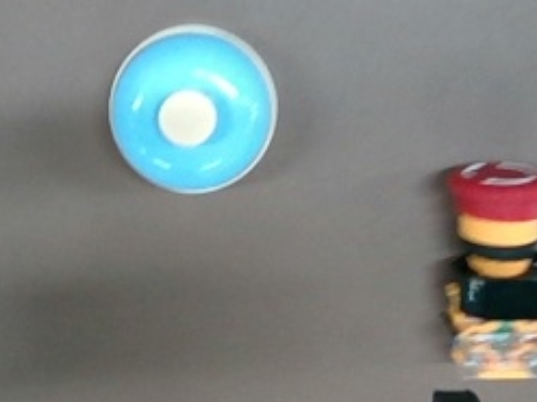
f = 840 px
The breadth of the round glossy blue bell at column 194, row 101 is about 6.0 cm.
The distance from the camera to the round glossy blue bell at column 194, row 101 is 29.1 cm.
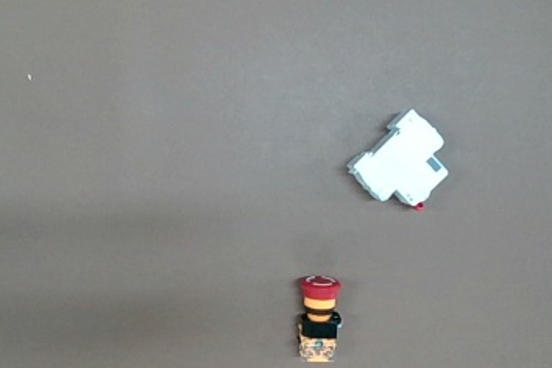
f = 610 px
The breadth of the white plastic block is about 8.0 cm.
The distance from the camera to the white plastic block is 54.3 cm.
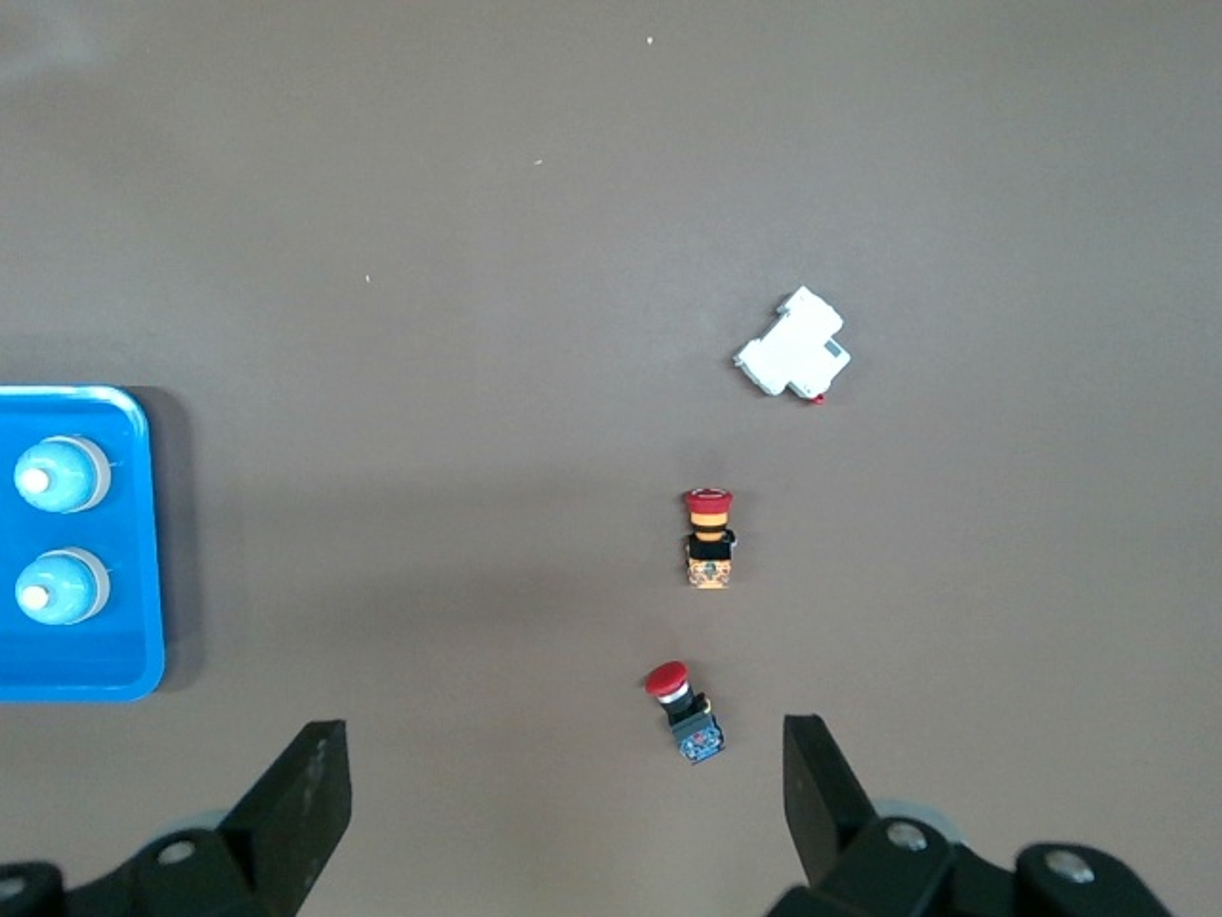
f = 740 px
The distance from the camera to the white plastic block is 57.1 cm.
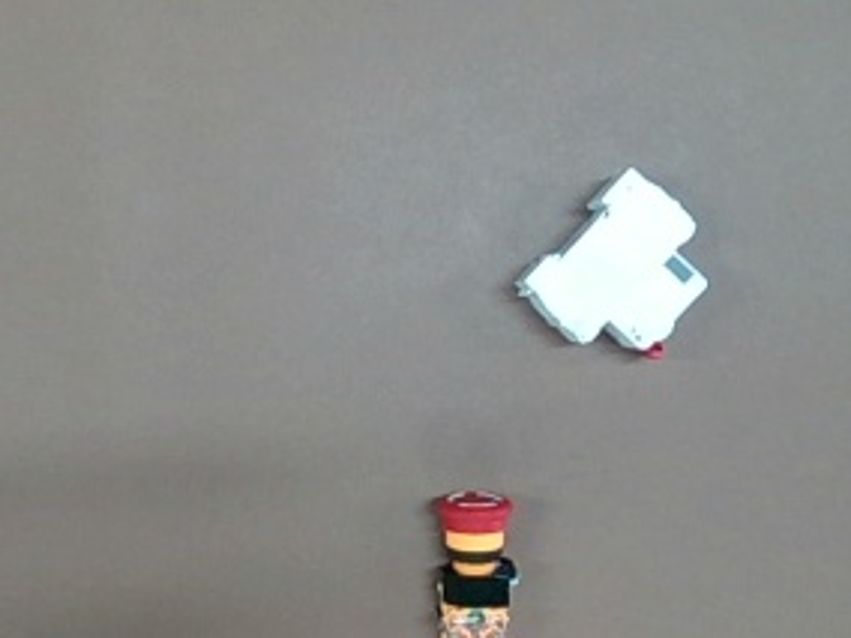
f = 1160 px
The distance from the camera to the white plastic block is 55.5 cm.
